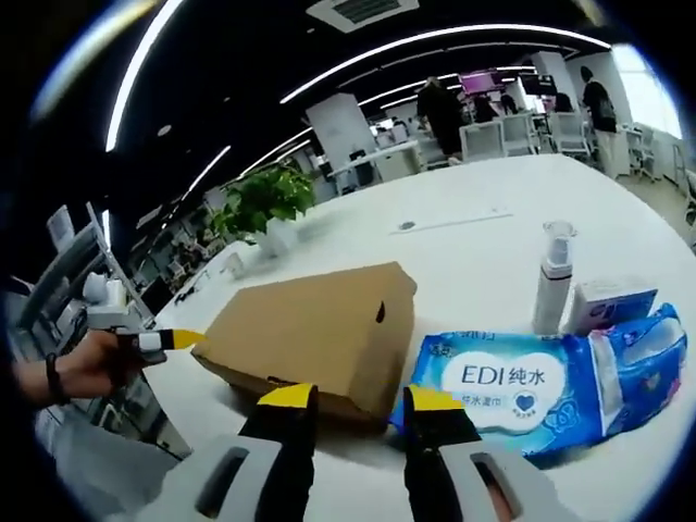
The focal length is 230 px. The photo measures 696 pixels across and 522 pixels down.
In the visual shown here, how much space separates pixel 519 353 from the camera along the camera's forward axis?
0.15 meters

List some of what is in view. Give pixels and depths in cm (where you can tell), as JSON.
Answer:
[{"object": "small white box", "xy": [609, 305]}, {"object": "white pump bottle", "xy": [554, 277], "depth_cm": 14.0}]

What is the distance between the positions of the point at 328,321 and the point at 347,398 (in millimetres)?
76

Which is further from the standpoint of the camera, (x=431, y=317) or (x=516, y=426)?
(x=431, y=317)

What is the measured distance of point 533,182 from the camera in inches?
18.39

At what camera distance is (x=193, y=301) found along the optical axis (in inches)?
33.85

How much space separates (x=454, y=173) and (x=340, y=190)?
383.8 cm

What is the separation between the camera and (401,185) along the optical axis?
0.90 metres

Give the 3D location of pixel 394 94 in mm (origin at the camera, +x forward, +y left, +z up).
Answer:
(4812, -982, 5149)

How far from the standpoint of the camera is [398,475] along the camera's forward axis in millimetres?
141

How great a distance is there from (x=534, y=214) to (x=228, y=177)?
6639 millimetres

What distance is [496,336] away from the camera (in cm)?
17.7

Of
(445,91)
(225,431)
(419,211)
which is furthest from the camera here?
(445,91)

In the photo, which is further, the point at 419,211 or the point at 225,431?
the point at 419,211

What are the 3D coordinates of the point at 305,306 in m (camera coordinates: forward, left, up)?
(0.230, 0.055, -0.027)

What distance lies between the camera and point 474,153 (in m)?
1.61

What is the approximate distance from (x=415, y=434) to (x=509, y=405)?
114 millimetres

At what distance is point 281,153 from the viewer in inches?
206.47
